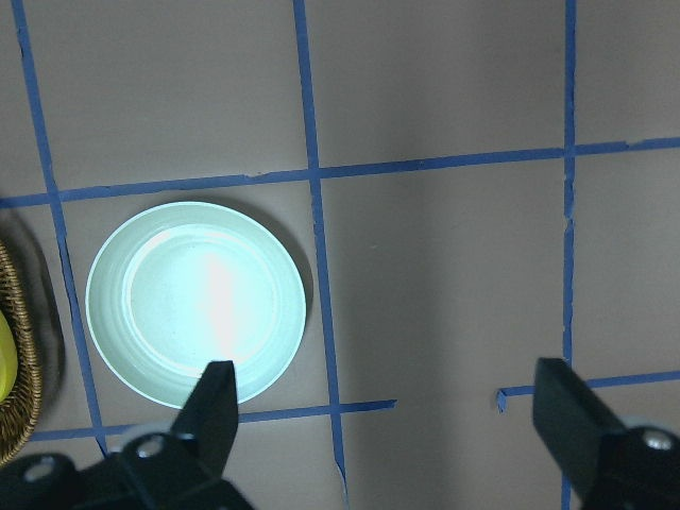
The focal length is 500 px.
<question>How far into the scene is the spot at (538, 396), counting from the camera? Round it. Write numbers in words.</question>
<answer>fourteen centimetres</answer>
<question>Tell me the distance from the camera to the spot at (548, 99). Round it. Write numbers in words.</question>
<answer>forty-five centimetres</answer>
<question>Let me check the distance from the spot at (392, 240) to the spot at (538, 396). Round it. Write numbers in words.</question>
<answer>thirty-three centimetres</answer>
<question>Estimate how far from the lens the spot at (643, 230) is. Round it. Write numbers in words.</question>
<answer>forty-eight centimetres</answer>
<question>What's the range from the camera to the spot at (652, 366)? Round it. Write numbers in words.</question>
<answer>fifty-one centimetres</answer>
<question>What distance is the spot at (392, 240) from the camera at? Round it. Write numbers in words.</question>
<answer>forty-seven centimetres</answer>
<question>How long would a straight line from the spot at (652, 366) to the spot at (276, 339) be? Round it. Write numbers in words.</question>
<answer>thirty-eight centimetres</answer>
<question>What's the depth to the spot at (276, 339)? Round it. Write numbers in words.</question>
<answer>forty-seven centimetres</answer>
